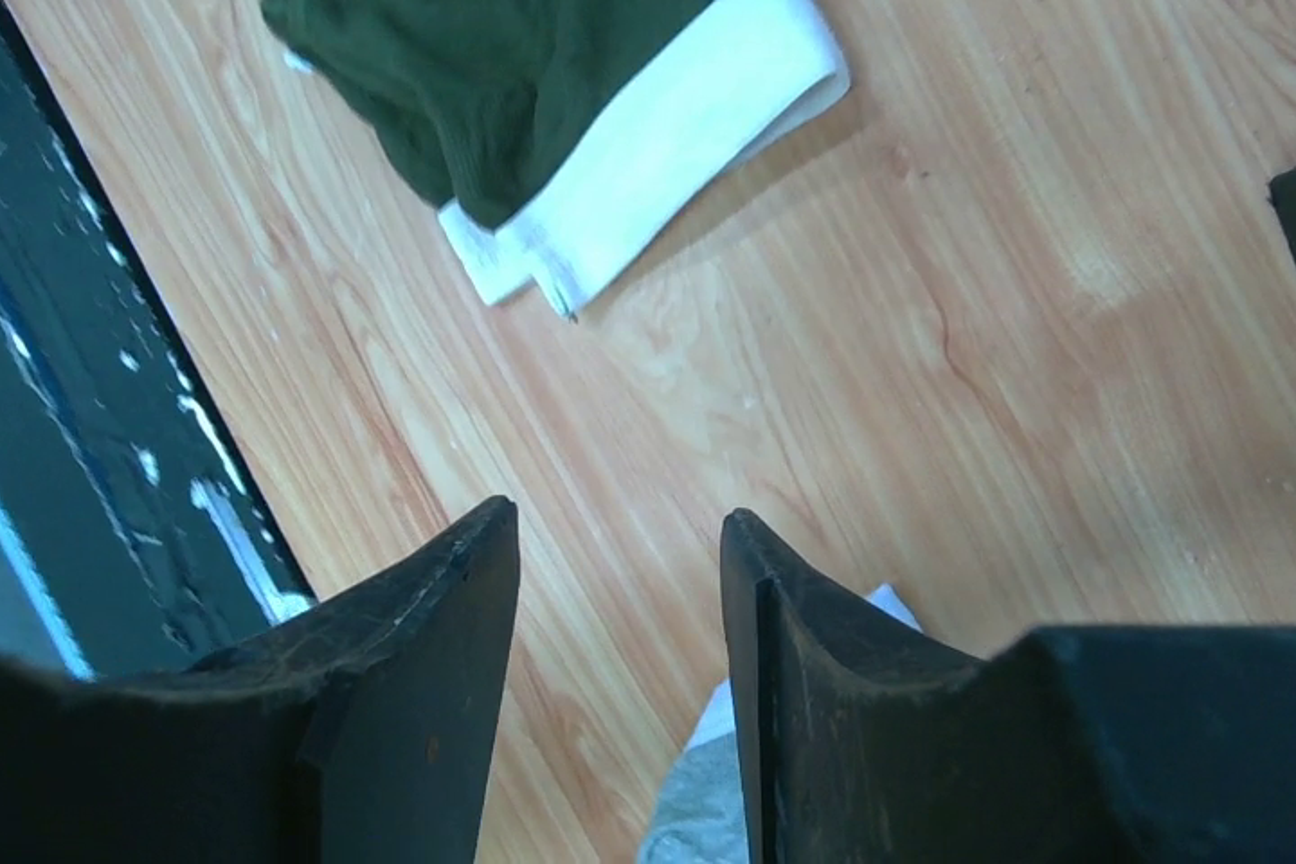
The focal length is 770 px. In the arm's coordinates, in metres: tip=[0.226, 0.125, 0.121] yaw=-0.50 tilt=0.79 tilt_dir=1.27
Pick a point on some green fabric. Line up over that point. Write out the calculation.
Green fabric: at (483, 80)
Spot straight below the gripper: (700, 446)
Offset right in the picture ≈ -0.067 m
Offset up in the picture ≈ 0.118 m
Picture right, in the arm's axes = (cos(yaw), sin(yaw)) = (cos(-0.50), sin(-0.50)) = (0.878, -0.479)
Picture up, in the arm's axes = (-sin(yaw), cos(yaw)) = (0.479, 0.878)
Move = offset right × picture right + offset up × picture up = -0.067 × (0.878, -0.479) + 0.118 × (0.479, 0.878) = (-0.002, 0.136) m
Target = tip + move = (0.226, 0.125) + (-0.002, 0.136) = (0.224, 0.261) m
Distance to move = √((-0.002)² + 0.136²) = 0.136 m
Lined up already (within 0.02 m)? 0.136 ≥ 0.02, so no
